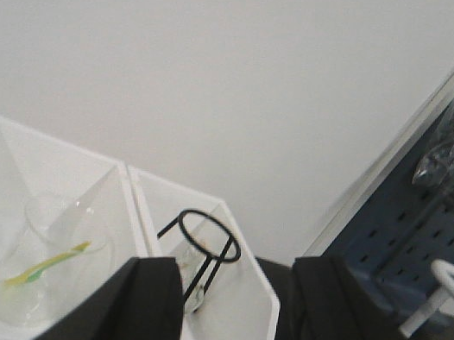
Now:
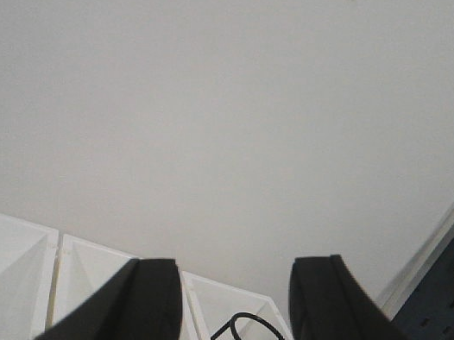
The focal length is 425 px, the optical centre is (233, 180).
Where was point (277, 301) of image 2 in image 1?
[230, 204]
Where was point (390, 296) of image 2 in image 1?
[342, 207]
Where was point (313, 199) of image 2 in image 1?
[274, 98]
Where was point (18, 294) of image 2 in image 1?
out of view
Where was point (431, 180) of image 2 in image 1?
[397, 86]
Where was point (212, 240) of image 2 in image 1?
[162, 137]
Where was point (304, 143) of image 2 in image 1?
[268, 31]
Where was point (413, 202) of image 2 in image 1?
[375, 109]
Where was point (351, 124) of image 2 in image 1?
[321, 13]
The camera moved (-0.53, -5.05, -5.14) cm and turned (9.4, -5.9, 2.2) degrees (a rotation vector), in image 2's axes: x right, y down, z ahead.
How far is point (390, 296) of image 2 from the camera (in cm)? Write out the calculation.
In image 1: (342, 207)
Lens distortion: small
With the camera's turn undone = (342, 207) rotated by (-9.4, 5.9, -2.2) degrees = (396, 275)
Shift in y = 275 - 296 = -21 px
Pixels from centre = 275 - 180 = 95 px
Depth = (focal length * move down - pixels from centre * move ahead) / shift = (425 * (-5.05) - 95 * (-5.14)) / (-21) = (-2146.25 - (-488.3)) / (-21) = -1657.95 / (-21) = 79.0 cm
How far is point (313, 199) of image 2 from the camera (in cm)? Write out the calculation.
In image 1: (274, 98)
Lens distortion: small
With the camera's turn undone = (274, 98) rotated by (-9.4, 5.9, -2.2) degrees = (316, 166)
Shift in y = 166 - 199 = -33 px
Pixels from centre = 166 - 180 = -14 px
Depth = (focal length * move down - pixels from centre * move ahead) / shift = (425 * (-5.05) - (-14) * (-5.14)) / (-33) = (-2146.25 - 71.96) / (-33) = -2218.21 / (-33) = 67.2 cm
